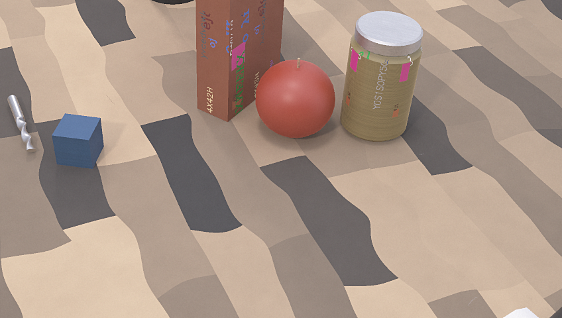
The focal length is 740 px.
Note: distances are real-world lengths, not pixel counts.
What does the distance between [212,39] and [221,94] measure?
0.061 m

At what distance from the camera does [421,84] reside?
0.845 metres

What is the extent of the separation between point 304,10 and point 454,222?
15.87 inches

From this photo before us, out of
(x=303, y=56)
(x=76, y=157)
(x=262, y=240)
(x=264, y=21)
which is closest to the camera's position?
(x=262, y=240)

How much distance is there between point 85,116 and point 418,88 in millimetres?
370

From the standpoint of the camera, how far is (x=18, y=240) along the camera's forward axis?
62.2cm

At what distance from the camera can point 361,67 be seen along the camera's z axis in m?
0.705

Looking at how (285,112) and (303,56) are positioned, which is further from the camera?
(303,56)

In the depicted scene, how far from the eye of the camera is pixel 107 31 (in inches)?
35.11

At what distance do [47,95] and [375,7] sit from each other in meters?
0.443

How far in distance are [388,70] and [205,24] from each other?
0.180 m

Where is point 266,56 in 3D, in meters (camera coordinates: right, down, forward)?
(-0.016, -0.108, 0.782)

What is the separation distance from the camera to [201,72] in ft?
2.457

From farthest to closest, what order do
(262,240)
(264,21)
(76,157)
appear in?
(264,21) > (76,157) > (262,240)

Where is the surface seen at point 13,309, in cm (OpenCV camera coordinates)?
(-20.6, 11.6, 56.8)

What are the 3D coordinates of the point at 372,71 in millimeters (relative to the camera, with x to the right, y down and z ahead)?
(86, -83, 700)

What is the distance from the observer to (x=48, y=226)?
63.7cm

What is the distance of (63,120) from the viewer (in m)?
0.696

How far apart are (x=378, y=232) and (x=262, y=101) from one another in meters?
0.172

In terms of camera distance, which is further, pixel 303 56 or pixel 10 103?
pixel 303 56

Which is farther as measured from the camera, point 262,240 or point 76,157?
point 76,157

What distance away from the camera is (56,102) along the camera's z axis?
0.775 meters

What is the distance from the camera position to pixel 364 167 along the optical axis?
2.375 feet
